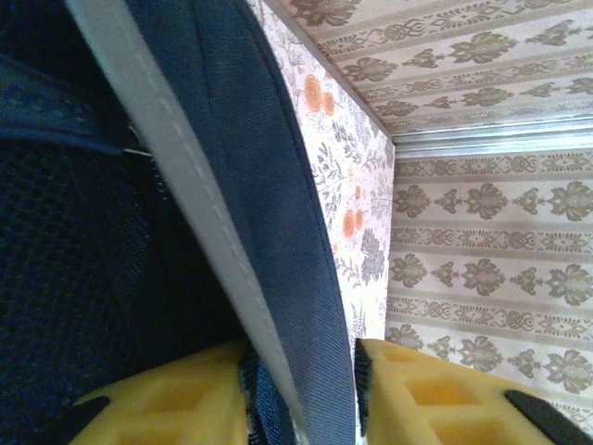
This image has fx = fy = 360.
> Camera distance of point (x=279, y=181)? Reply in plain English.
Judging by eye, point (x=279, y=181) is 8.6cm from the camera.
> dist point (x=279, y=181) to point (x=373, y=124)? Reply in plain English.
In the real scene, point (x=279, y=181) and point (x=373, y=124) are separated by 52.7cm, point to point.
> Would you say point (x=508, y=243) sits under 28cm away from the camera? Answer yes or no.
No.
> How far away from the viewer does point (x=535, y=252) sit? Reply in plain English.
The range from the camera to point (x=535, y=252) is 62.8cm.
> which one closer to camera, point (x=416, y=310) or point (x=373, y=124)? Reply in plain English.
Between point (x=373, y=124) and point (x=416, y=310), the nearer to the camera turns out to be point (x=373, y=124).
